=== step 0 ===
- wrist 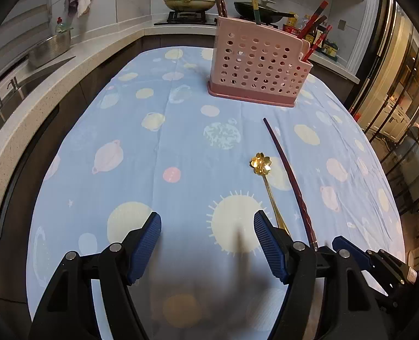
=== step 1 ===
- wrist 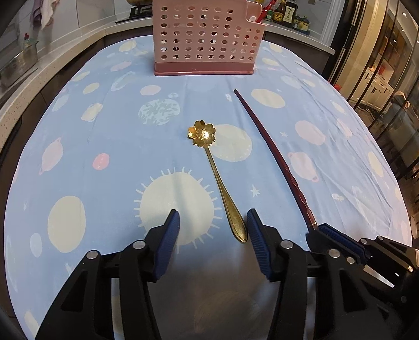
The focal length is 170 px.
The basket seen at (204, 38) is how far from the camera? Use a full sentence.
The distance between the lens and the basket seen at (204, 38) is 19.5cm.
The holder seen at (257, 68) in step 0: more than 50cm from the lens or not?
No
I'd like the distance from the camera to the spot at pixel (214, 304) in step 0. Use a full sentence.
The spot at pixel (214, 304) in step 0 lies at roughly 11.2cm from the camera.
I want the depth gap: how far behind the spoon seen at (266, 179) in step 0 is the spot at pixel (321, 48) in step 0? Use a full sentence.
The extra depth of the spot at pixel (321, 48) in step 0 over the spoon seen at (266, 179) in step 0 is 56.8cm.
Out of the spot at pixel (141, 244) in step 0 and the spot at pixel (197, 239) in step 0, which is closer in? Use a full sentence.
Checking the spot at pixel (141, 244) in step 0 against the spot at pixel (197, 239) in step 0, the one with less depth is the spot at pixel (141, 244) in step 0.
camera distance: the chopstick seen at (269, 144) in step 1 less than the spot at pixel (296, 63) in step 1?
Yes
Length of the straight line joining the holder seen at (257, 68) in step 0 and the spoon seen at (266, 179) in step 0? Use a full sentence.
The spoon seen at (266, 179) in step 0 lies at a distance from the holder seen at (257, 68) in step 0 of about 18.5cm.
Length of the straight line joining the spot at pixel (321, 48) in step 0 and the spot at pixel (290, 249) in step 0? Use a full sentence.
The 3D distance between the spot at pixel (321, 48) in step 0 and the spot at pixel (290, 249) in step 0 comes to 137.7cm.
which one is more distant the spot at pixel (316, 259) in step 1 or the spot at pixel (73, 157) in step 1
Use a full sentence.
Between the spot at pixel (73, 157) in step 1 and the spot at pixel (316, 259) in step 1, the one that lies farther from the camera is the spot at pixel (73, 157) in step 1.
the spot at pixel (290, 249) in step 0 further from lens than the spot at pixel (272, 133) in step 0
No
